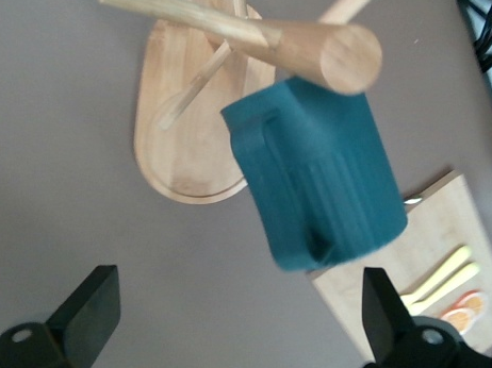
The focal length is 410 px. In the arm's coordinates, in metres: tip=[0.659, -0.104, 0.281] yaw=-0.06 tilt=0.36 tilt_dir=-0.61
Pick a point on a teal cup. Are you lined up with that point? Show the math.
Teal cup: at (309, 152)
Where the gripper would land: (173, 128)
Error right in the picture ≈ 0.046 m
Error up in the picture ≈ 0.042 m, after correcting for the viewing angle (in raw pixels, the point is below the landing spot)
Picture right, in the arm's axes = (cos(yaw), sin(yaw)) = (cos(-0.06), sin(-0.06)) = (0.998, -0.060)
Picture up, in the arm's axes = (-sin(yaw), cos(yaw)) = (0.060, 0.998)
Move = error right · picture right + error up · picture up = 0.046 · (0.998, -0.060) + 0.042 · (0.060, 0.998) = (0.048, 0.039) m
New position = tip + move = (0.659, -0.104) + (0.048, 0.039) = (0.707, -0.065) m
Distance to move = √(0.048² + 0.039²) = 0.062 m
Lined up (within 0.02 m)? 0.062 ≥ 0.02, so no
